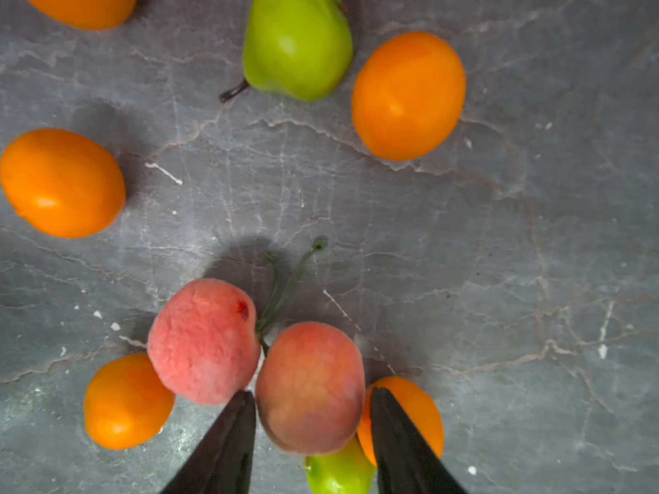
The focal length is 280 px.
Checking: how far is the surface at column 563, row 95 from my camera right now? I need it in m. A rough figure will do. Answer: 0.10m
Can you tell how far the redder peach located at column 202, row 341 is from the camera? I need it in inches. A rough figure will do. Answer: 3in
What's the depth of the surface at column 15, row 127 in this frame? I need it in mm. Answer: 98mm
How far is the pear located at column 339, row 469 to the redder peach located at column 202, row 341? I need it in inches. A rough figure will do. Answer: 3in
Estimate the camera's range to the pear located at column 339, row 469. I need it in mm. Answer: 106mm
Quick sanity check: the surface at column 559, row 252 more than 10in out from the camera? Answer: No
